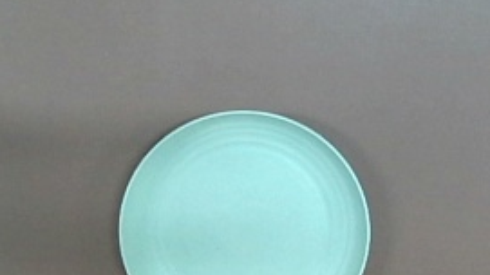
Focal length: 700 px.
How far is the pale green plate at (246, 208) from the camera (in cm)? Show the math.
Physical size ≈ 22.5 cm
Edges: (120, 231), (369, 231)
Size in the image = 369 − 120 = 249 px
Distance = focal length × physical size ÷ size in the image = 700 × 22.5 ÷ 249 = 63.3 cm
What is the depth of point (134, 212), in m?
0.63
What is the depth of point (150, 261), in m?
0.64
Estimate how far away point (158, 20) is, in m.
0.61
